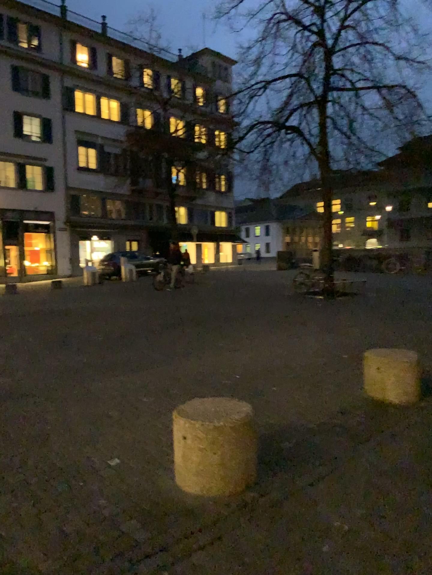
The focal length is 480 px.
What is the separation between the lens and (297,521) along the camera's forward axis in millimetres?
2354

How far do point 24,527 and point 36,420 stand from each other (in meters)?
1.58

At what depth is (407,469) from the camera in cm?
293

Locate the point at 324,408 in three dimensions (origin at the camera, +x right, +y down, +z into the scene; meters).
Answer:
(0.92, 1.08, 4.02)

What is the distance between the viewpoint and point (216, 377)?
4.89 meters

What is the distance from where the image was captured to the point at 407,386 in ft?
14.1

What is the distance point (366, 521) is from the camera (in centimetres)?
235

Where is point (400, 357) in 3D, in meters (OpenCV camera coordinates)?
(1.69, 0.69, 4.35)

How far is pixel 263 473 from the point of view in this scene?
9.41ft

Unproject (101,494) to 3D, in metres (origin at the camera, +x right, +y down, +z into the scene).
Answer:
(-0.63, 1.17, 2.63)

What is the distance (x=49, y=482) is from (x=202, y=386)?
79.9 inches

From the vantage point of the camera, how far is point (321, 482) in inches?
108

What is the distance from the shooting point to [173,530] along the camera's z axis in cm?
228

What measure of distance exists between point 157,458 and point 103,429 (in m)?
0.70

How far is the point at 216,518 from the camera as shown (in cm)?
238
